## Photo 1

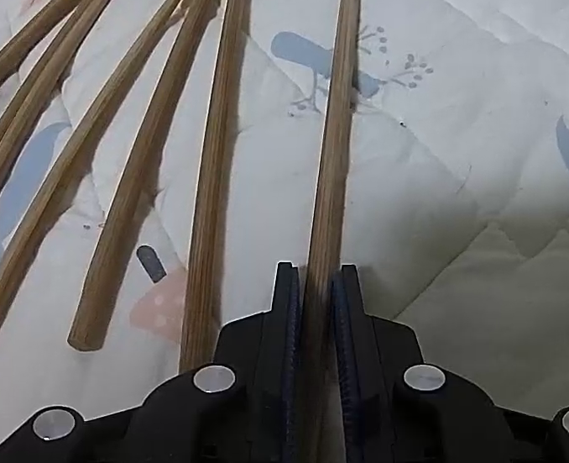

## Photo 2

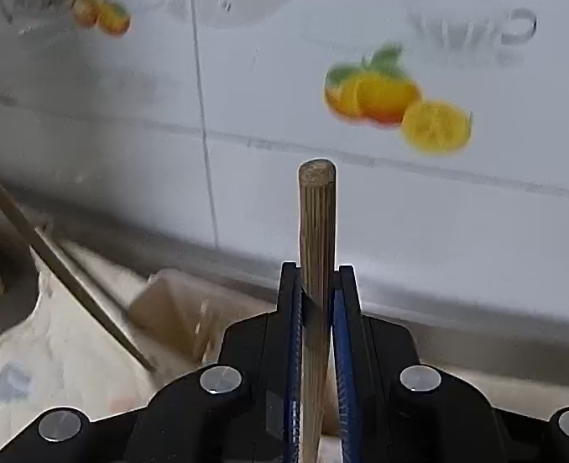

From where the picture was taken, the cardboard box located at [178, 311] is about 0.39 metres away.
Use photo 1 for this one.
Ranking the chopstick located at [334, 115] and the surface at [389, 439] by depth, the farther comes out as the chopstick located at [334, 115].
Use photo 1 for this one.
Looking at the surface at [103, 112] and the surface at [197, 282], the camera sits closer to the surface at [197, 282].
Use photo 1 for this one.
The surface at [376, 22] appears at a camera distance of 0.19 metres.
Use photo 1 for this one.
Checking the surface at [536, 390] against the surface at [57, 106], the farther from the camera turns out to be the surface at [57, 106].
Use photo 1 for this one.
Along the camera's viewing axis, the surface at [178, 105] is 0.17 metres out.
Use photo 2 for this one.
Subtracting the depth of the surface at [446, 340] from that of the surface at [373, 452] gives -0.31 metres.
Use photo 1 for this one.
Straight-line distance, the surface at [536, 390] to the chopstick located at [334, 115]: 0.10 metres.
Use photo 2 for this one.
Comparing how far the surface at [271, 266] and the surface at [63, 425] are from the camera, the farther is the surface at [271, 266].
